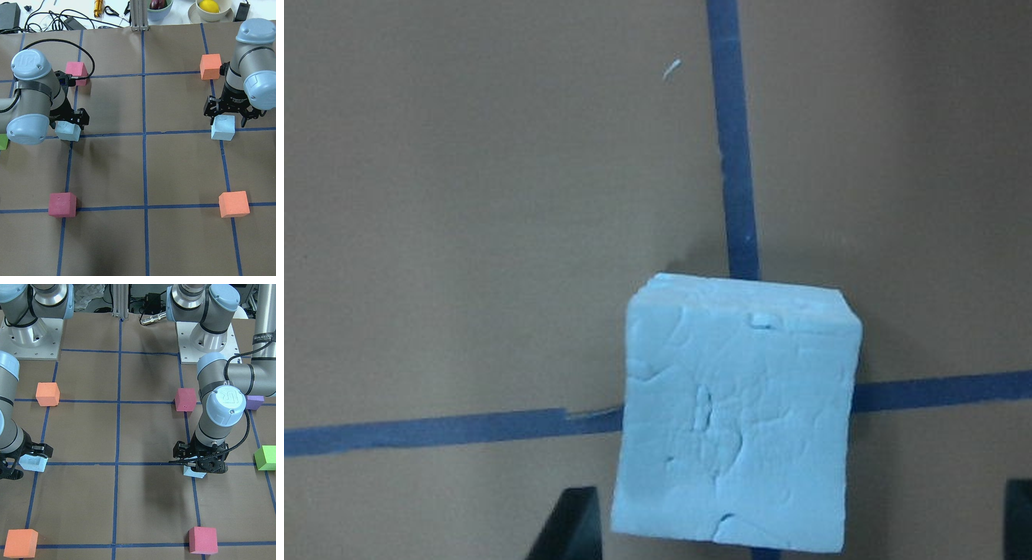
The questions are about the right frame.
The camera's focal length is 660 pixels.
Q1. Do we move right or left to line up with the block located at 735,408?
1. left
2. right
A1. 1.

